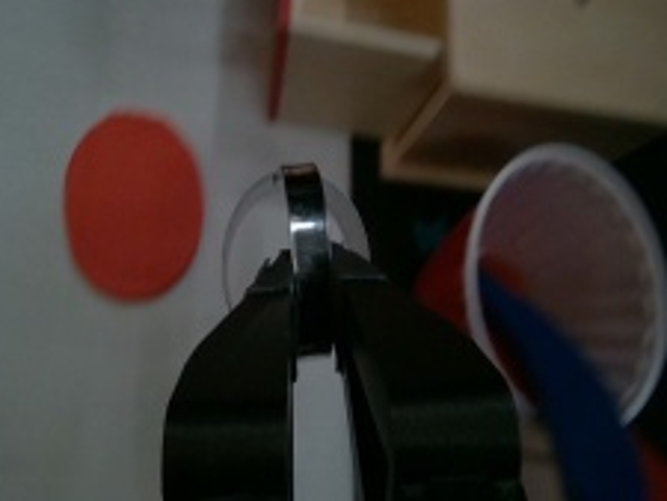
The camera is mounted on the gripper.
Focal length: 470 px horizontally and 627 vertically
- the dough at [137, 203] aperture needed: 9.0 cm
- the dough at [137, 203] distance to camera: 30.7 cm
